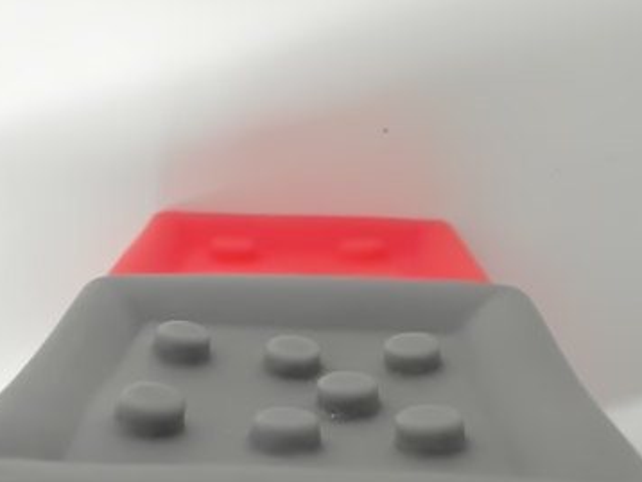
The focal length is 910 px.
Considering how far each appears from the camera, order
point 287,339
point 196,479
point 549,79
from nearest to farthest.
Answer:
point 196,479, point 287,339, point 549,79

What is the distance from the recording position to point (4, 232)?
0.538ft

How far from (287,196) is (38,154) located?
0.145 ft

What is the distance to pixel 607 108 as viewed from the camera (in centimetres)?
15.9

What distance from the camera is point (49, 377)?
83mm

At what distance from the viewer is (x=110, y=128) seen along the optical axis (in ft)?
0.524

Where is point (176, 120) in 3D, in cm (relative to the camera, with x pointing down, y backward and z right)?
(-2.1, -15.9, -2.5)

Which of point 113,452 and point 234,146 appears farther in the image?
point 234,146

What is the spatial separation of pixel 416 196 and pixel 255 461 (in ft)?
0.313

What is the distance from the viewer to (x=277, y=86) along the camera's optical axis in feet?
0.519

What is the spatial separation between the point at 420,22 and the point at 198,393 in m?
0.092

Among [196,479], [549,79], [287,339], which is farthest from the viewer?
[549,79]

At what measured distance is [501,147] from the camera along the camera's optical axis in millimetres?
161

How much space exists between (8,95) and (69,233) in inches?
1.01

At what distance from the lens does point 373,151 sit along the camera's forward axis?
161 mm

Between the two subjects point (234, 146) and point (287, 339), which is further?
point (234, 146)

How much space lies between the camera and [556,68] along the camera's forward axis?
0.158 m

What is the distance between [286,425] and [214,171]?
0.302 feet

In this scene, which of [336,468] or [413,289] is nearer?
[336,468]

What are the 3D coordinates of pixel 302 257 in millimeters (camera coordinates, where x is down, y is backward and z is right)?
(3, -146, -3)

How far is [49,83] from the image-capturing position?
0.158 metres

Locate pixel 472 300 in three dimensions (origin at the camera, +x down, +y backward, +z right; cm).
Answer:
(0.7, -10.4, 1.7)

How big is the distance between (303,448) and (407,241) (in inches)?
3.21
